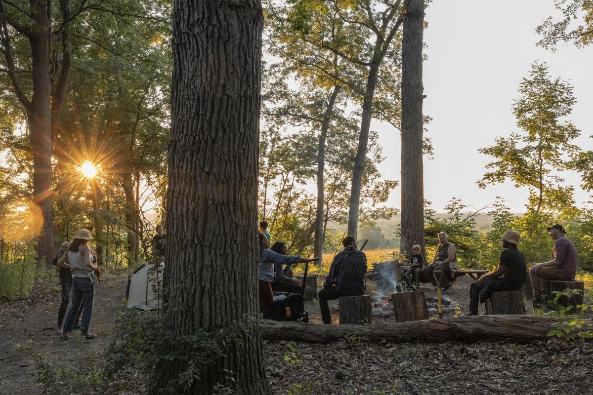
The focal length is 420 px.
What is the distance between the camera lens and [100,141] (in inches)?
830

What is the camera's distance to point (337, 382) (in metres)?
4.22

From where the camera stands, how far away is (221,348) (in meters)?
3.36

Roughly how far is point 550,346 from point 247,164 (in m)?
3.93

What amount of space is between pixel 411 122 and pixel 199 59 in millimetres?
10117

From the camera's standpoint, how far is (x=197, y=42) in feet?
11.6

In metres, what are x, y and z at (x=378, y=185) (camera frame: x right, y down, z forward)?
(6.01, -0.88, 30.72)

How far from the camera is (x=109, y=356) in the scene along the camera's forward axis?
368cm

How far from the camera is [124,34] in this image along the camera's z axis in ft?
54.2

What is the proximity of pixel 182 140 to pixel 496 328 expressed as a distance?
13.7 ft

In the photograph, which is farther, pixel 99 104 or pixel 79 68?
pixel 99 104

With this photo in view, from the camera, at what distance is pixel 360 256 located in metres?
6.89

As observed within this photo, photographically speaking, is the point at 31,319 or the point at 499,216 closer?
the point at 31,319

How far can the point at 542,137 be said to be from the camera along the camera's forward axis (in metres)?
20.1

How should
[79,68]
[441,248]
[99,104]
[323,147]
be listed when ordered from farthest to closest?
[323,147] > [99,104] > [79,68] > [441,248]

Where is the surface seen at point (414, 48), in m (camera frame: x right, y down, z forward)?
(3.54, -4.47, 12.63)

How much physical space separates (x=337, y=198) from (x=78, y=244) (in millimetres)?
27687

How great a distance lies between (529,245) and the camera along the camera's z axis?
1552 centimetres

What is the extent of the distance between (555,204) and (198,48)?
22.0 metres

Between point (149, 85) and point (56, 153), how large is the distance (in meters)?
5.58

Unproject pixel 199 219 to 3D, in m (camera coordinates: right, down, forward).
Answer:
(-0.78, 0.18, 3.42)

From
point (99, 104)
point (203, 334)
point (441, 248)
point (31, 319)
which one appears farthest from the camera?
point (99, 104)
